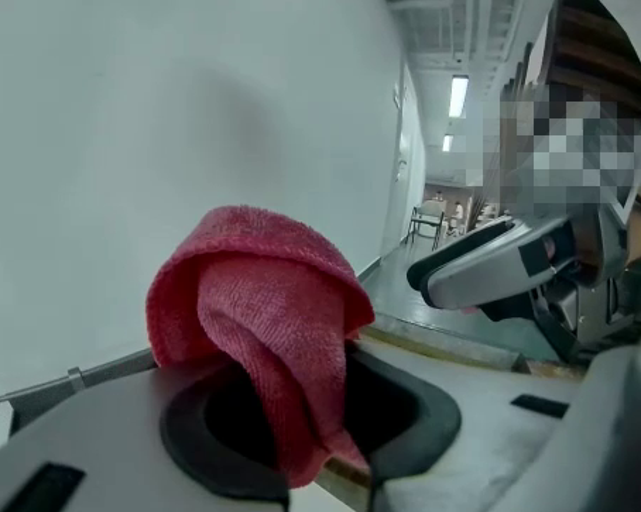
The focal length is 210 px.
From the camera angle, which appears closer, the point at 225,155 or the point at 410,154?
the point at 225,155

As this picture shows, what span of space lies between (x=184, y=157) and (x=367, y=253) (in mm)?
1439

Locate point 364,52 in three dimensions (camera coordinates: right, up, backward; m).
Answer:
(0.260, 1.087, -0.852)

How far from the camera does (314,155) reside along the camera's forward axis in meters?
0.693

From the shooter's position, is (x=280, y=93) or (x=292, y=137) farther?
(x=292, y=137)

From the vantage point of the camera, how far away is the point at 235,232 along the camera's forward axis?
70 mm

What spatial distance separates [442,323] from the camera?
1.125 meters

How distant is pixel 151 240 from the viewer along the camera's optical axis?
1.028 ft

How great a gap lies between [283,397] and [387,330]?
1.232 m

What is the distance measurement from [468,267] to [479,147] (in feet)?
12.579

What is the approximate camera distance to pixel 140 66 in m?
0.192

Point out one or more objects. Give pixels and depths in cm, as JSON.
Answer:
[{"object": "cloth", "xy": [259, 313], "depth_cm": 6.4}]

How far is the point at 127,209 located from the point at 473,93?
11.964ft

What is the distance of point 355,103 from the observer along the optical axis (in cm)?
87.7

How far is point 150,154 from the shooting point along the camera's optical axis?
0.873 feet

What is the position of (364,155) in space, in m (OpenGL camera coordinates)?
(0.260, 0.570, -1.131)

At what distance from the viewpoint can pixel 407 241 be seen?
349.8 cm

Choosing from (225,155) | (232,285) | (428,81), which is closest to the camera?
(232,285)
